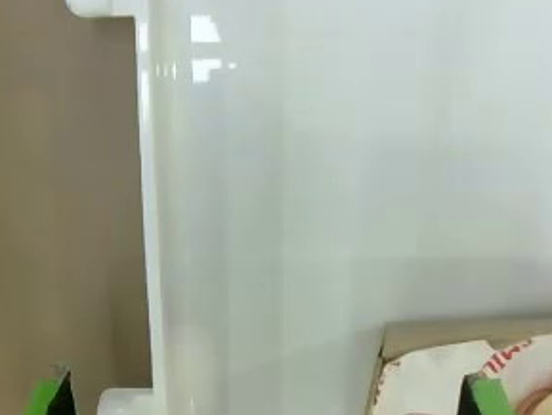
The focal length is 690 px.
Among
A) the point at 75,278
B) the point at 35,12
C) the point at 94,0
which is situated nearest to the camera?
the point at 94,0

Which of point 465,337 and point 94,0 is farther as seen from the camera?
point 465,337

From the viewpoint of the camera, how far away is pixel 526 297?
0.194 m

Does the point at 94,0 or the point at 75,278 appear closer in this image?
the point at 94,0

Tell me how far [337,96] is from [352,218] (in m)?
0.033

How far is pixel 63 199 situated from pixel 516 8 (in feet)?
0.439

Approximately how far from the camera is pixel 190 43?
0.555 ft

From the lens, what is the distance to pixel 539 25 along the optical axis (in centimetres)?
17.3

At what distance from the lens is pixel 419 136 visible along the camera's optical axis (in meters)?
0.180

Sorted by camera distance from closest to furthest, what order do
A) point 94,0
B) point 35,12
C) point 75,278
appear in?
point 94,0 → point 35,12 → point 75,278

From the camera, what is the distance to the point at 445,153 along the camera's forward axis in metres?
0.181

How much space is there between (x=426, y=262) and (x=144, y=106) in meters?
0.088

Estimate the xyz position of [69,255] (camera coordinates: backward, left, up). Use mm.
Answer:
(-192, 59, -14)

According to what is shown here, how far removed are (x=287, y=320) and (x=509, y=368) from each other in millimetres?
66

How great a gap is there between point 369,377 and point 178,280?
0.207 ft

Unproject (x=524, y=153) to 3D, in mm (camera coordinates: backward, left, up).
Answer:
(-182, -68, 15)

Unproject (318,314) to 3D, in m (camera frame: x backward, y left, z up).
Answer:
(-0.192, -0.012, -0.030)

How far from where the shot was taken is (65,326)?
0.198m

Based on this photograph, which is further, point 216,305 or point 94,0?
point 216,305

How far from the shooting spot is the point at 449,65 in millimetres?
175

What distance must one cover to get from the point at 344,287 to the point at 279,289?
0.059 feet

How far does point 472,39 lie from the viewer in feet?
0.569

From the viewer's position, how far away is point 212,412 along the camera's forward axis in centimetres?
19.5
